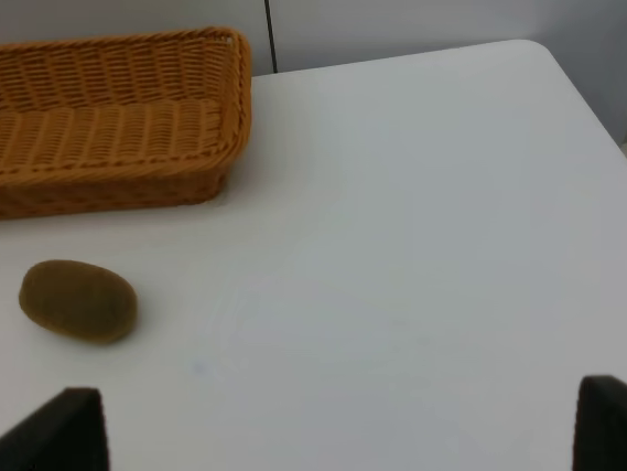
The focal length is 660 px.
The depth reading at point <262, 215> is 21.1 inches.
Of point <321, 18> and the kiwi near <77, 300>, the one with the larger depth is point <321, 18>.
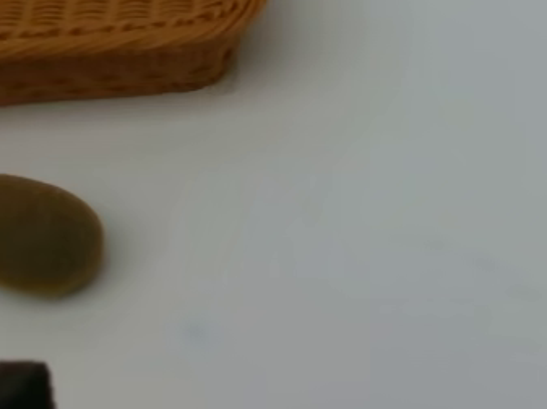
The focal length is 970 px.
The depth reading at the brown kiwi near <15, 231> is 17.5 inches.
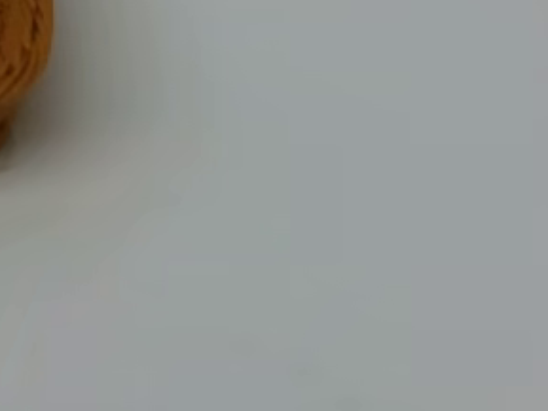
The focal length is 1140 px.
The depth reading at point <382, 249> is 19.7 inches.
